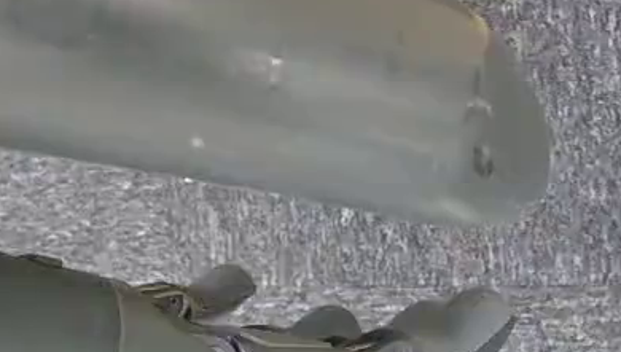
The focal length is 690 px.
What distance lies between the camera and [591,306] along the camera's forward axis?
0.584 m

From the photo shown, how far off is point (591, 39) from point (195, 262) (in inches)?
18.11

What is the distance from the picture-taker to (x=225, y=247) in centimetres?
74.5

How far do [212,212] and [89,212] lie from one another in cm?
16.9

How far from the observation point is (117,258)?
31.79 inches

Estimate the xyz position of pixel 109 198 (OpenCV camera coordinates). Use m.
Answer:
(-0.233, 0.025, 0.808)

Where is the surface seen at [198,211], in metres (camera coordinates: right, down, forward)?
(-0.121, 0.037, 0.757)

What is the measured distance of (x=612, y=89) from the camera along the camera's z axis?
564 mm

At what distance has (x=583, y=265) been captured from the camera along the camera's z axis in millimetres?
585

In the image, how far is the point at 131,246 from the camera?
0.798m

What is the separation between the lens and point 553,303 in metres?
0.599

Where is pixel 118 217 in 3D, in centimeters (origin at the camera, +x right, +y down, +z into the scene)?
(-22.0, 4.7, 80.3)

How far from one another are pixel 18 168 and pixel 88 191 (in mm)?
116

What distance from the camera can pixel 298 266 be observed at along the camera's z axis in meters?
0.709

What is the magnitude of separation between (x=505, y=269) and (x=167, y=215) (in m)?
0.370

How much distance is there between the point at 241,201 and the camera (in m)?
0.735
